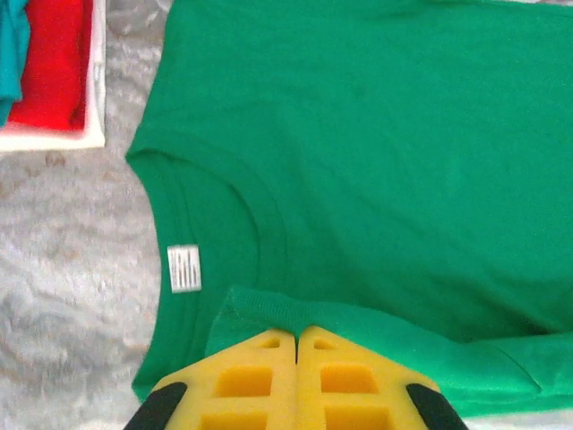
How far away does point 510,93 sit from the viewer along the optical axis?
31.3 cm

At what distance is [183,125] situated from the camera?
27.2 cm

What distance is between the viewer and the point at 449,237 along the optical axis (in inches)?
11.05

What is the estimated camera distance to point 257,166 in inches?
10.83

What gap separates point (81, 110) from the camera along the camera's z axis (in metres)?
0.246

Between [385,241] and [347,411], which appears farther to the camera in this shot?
[385,241]

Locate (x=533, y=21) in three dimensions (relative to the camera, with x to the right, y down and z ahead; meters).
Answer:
(0.232, -0.185, 0.333)

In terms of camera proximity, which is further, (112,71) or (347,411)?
(112,71)

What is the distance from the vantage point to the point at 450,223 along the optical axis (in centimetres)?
28.3

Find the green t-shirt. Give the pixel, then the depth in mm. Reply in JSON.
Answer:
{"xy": [376, 152], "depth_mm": 288}

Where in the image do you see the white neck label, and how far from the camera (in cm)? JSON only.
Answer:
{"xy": [183, 268], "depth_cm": 25.5}

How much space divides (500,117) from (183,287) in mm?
301

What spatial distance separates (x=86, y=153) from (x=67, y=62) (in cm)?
6.3

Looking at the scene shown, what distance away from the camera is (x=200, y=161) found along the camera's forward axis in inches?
10.61

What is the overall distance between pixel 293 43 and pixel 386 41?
8.3 cm

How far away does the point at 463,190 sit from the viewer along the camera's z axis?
290 mm

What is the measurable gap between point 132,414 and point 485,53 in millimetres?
411

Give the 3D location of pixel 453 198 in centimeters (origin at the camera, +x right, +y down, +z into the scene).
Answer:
(13.4, -1.4, 28.8)

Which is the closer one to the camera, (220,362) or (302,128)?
(220,362)
